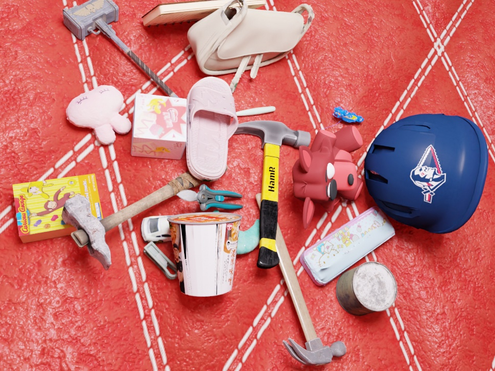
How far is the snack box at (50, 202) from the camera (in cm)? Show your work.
Opposite edges: (16, 214), (99, 200)
Real size across the view: about 14.1 cm
Apparent size = sqrt((99 - 16)^2 + (214 - 200)^2) = 84 px
Focal length: about 470 px
Distance = focal length * real size / apparent size = 470 * 14.1 / 84 = 78.9 cm
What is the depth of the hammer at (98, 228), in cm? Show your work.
Opposite edges: (105, 269), (210, 179)
Real size across the view: about 23.9 cm
Apparent size = sqrt((210 - 105)^2 + (269 - 179)^2) = 138 px
Distance = focal length * real size / apparent size = 470 * 23.9 / 138 = 81.4 cm
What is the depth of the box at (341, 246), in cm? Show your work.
Opposite edges: (307, 272), (387, 219)
Real size across the view: about 19.0 cm
Apparent size = sqrt((387 - 307)^2 + (272 - 219)^2) = 96 px
Distance = focal length * real size / apparent size = 470 * 19.0 / 96 = 93.0 cm
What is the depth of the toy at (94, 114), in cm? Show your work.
Opposite edges: (67, 120), (122, 95)
Real size across the view: about 11.1 cm
Apparent size = sqrt((122 - 67)^2 + (120 - 95)^2) = 60 px
Distance = focal length * real size / apparent size = 470 * 11.1 / 60 = 87.0 cm
